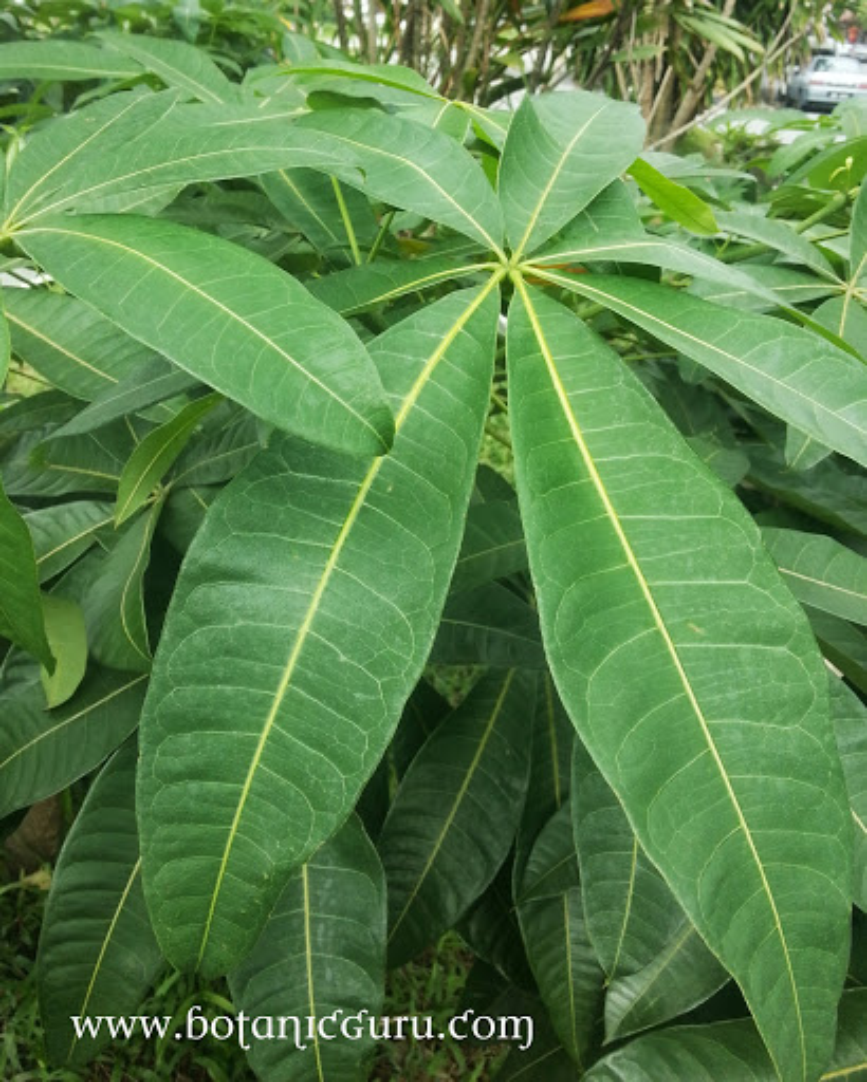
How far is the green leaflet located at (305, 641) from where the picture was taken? The depth is 40.0 centimeters.
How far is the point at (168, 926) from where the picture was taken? The depth is 40.0 centimeters.
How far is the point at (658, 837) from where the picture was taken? The depth is 38.2 centimeters.
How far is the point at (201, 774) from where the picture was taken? The depth is 39.8 centimeters.
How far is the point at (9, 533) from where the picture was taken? The depth is 41.7 centimeters.
